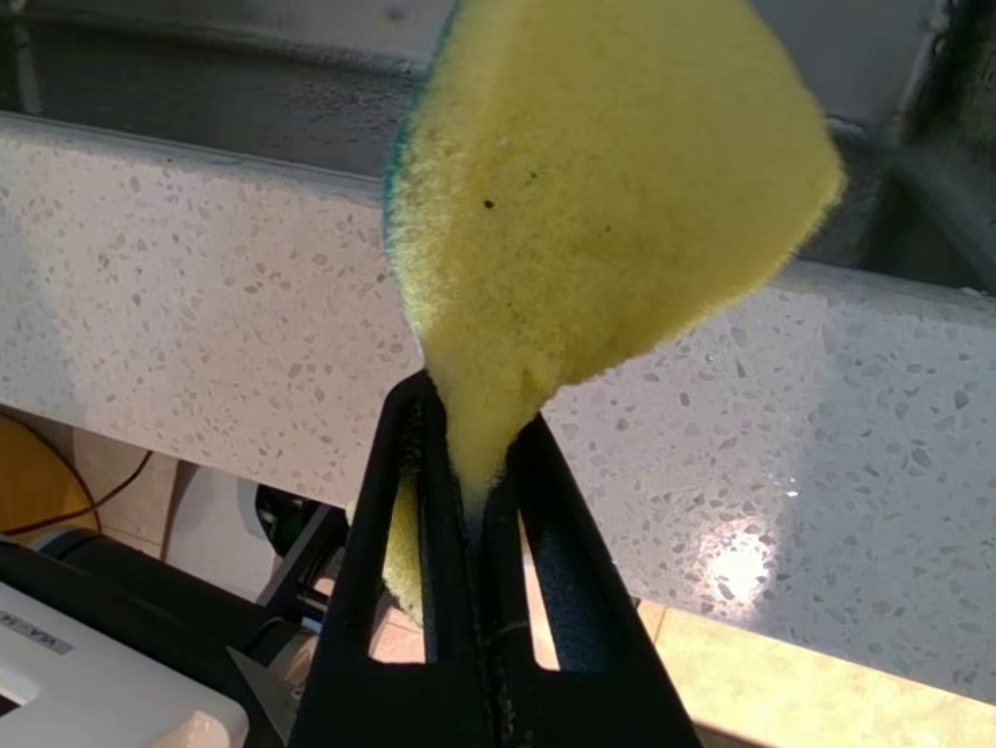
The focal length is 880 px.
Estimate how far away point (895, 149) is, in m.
0.375
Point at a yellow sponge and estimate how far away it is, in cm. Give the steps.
Location: (616, 175)
Endpoints: (444, 39), (671, 335)
Size in pixels = √((671 − 444)² + (335 − 39)²) = 373 px
Physical size ≈ 4.4 cm
Distance = focal length × physical size / size in pixels = 880 × 4.4 / 373 = 10.4 cm
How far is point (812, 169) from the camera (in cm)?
10.8
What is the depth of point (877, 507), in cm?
23.0
